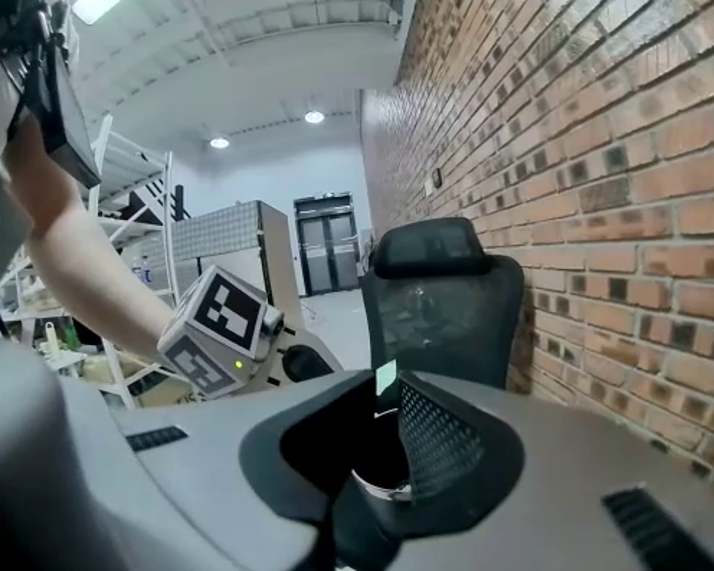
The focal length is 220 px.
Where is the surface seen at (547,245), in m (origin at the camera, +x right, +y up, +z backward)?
(0.477, 0.092, -0.419)

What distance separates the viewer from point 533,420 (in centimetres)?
4.7

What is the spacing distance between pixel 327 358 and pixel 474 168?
0.827 metres

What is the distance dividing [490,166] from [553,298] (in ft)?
1.549

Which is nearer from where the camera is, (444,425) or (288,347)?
(444,425)

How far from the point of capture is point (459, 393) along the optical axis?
0.076 m

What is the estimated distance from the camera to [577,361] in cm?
35.1

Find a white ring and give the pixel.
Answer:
(370,488)

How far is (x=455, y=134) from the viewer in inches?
29.19

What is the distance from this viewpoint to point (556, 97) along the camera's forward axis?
0.809 ft

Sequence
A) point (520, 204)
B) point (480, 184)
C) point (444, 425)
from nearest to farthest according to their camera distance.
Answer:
point (444, 425), point (520, 204), point (480, 184)

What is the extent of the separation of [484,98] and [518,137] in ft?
0.754

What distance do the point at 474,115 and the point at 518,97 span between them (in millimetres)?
253

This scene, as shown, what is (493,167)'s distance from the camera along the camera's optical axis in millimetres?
566

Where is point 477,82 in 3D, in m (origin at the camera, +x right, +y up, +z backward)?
(0.390, 0.689, -0.484)

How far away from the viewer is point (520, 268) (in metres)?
0.497

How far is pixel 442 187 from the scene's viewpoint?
1015 mm

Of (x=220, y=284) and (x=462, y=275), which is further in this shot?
(x=462, y=275)
